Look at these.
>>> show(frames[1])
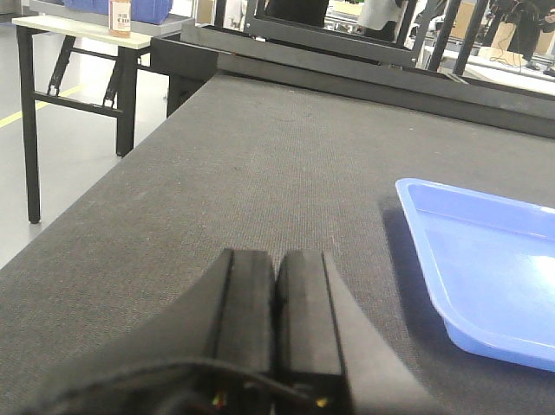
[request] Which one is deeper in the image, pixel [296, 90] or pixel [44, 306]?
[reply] Pixel [296, 90].
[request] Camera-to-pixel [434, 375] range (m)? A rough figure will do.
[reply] 0.28m.
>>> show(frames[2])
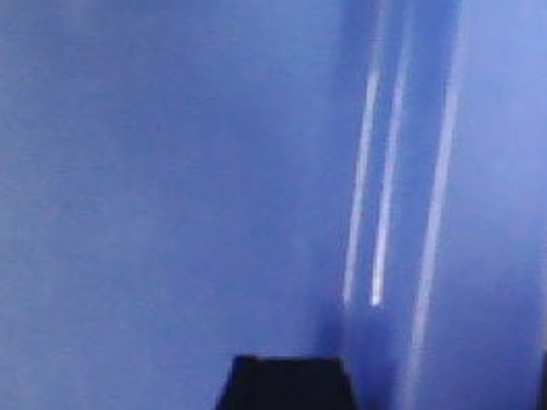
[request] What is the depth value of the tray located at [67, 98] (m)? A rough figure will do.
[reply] 0.18m.
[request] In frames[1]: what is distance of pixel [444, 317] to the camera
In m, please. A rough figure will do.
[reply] 0.29m.
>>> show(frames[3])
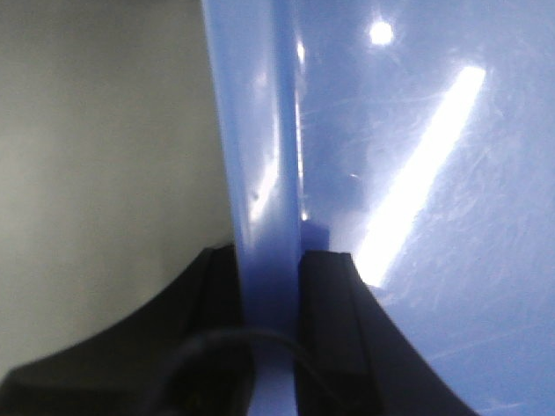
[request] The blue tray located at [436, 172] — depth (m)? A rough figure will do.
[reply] 0.12m.
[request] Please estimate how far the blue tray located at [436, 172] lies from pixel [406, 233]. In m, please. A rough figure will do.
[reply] 0.02m.
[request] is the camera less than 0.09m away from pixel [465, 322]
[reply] No.
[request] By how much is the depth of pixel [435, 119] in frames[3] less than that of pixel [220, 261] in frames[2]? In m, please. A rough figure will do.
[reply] 0.06m.
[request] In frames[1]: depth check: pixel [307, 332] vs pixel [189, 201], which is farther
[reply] Pixel [189, 201].
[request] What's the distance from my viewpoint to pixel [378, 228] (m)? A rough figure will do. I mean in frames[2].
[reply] 0.16m.
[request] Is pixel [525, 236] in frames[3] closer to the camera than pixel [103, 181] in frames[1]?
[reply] Yes.
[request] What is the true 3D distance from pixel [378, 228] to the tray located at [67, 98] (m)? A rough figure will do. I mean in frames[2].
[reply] 0.06m.
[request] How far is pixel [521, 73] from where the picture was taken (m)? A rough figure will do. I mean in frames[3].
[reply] 0.12m.
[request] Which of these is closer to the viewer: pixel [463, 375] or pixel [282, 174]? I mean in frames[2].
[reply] Pixel [463, 375].
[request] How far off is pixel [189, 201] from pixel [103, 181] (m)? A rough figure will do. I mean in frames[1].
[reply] 0.09m.
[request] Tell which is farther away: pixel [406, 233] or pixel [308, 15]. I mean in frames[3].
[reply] Pixel [406, 233].
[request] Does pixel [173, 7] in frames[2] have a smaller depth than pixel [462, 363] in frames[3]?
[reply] No.
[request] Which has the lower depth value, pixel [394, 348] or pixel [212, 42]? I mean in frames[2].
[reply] Pixel [394, 348].
